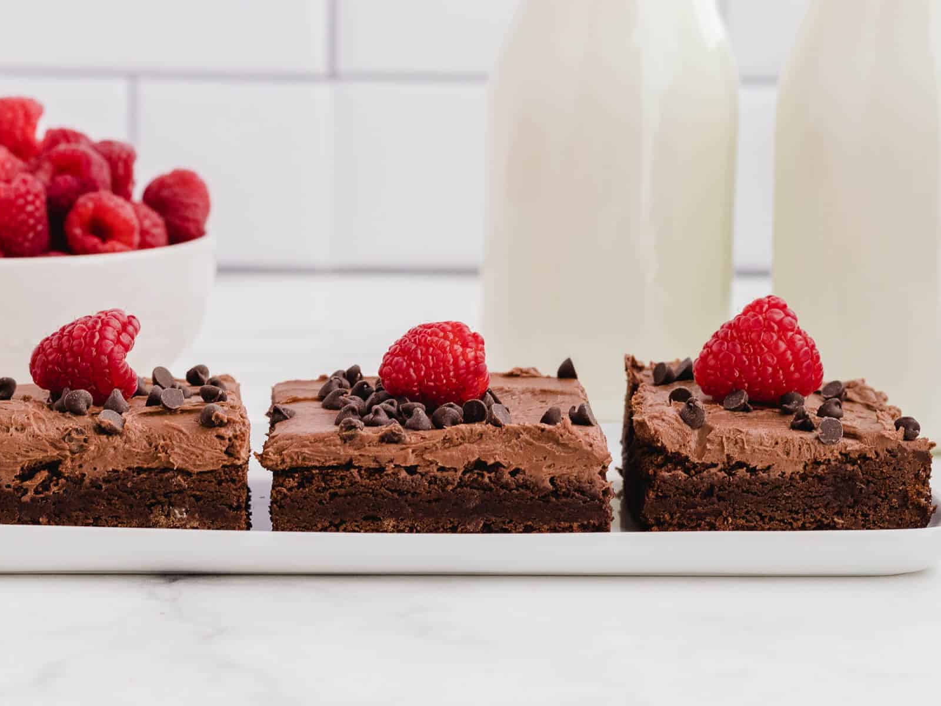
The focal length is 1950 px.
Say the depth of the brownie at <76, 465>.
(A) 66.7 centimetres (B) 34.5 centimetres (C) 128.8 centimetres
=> (B)
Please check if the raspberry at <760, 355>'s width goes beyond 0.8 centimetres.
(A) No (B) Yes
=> (B)
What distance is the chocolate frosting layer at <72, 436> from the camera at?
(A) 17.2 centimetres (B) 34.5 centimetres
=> (B)
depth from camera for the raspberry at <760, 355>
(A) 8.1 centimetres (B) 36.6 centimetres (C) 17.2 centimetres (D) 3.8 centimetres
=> (B)
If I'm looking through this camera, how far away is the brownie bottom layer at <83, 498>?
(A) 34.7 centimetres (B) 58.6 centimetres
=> (A)
